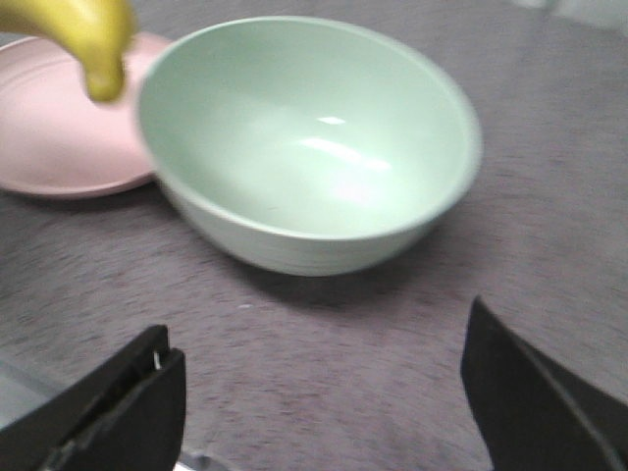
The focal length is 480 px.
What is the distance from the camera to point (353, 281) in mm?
325

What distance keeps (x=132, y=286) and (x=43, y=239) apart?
0.07 metres

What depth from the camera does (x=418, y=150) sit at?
339 mm

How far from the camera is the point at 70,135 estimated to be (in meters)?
0.38

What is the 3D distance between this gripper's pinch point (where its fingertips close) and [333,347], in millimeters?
183

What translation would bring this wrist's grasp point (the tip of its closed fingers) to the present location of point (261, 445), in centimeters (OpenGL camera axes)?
(-2.9, -8.5, -14.0)

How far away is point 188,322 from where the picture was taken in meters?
0.29

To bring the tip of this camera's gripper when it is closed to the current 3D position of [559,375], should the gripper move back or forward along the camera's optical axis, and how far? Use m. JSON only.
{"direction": "back", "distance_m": 0.032}

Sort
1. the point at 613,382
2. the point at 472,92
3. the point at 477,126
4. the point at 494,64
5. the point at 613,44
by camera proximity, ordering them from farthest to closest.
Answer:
the point at 613,44
the point at 494,64
the point at 472,92
the point at 477,126
the point at 613,382

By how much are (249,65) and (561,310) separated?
276mm

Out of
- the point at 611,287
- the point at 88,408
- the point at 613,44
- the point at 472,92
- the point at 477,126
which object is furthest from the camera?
the point at 613,44

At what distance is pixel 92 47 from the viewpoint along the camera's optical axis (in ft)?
0.60

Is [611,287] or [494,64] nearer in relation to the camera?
[611,287]

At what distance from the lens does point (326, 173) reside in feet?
1.21

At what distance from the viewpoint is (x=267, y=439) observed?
10.18 inches

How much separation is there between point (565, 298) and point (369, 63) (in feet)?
0.70

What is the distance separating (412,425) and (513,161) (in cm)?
25.2

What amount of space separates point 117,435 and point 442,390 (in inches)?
9.39

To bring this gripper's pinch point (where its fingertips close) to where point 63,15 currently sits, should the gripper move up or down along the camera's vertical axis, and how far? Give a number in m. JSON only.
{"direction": "up", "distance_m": 0.110}

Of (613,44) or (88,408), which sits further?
(613,44)

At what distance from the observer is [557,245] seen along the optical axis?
1.197ft

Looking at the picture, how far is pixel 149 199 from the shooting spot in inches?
13.71

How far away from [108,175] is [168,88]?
0.304 ft

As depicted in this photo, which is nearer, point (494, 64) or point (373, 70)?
point (373, 70)

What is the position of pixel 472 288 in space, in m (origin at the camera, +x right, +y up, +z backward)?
(0.111, -0.044, -0.332)

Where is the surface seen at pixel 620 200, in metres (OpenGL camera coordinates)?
(0.256, 0.019, -0.403)

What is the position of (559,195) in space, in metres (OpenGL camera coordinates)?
(0.204, 0.023, -0.399)
